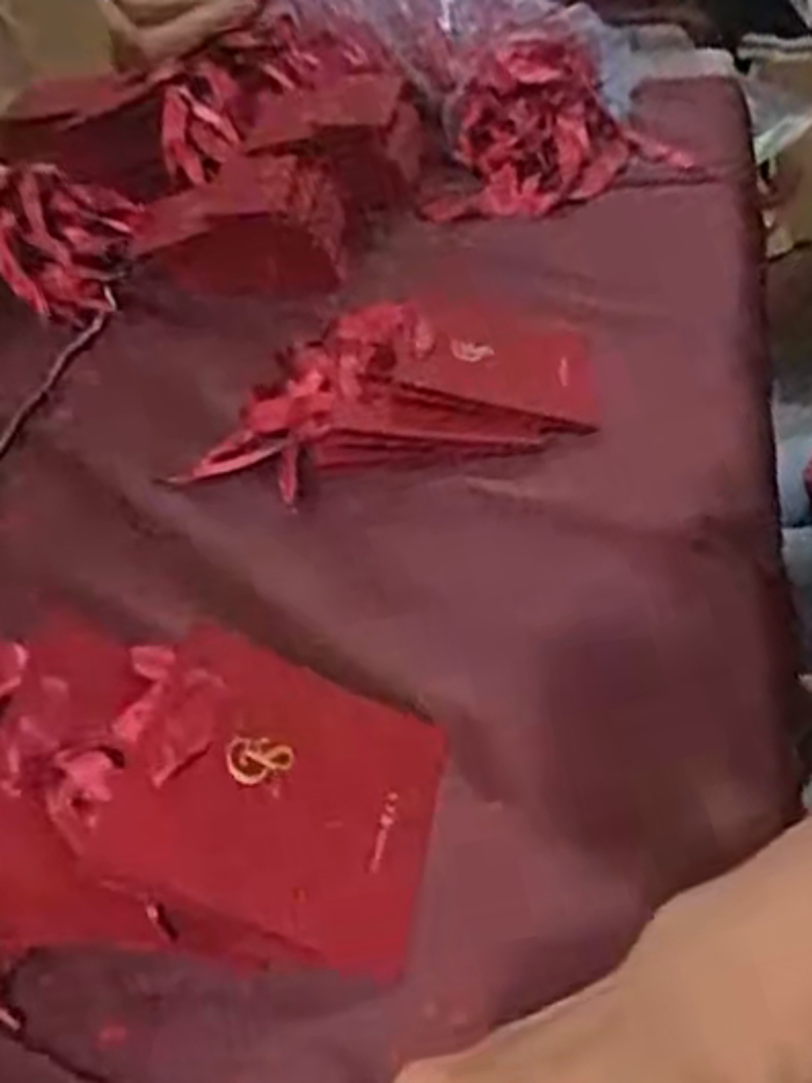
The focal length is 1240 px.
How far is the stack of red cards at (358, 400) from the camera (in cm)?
85.0
